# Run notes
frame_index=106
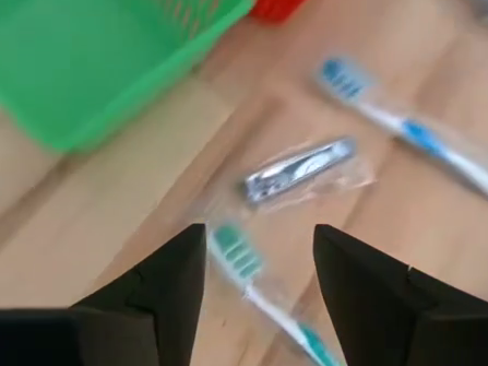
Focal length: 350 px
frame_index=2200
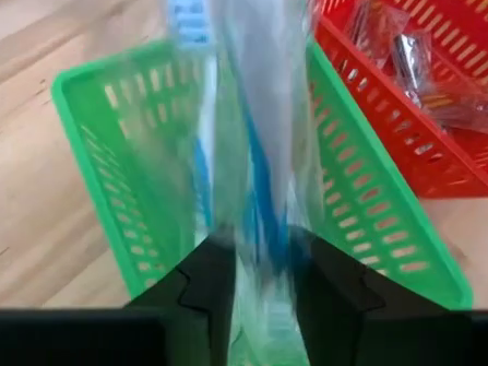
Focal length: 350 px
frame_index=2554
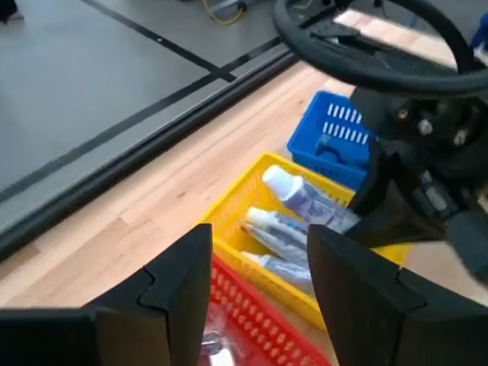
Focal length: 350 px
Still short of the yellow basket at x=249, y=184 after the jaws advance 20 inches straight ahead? no
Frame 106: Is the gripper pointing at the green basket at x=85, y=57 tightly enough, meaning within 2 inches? no
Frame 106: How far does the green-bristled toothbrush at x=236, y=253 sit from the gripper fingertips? Distance from the fingertips to the green-bristled toothbrush at x=236, y=253: 3.3 inches.
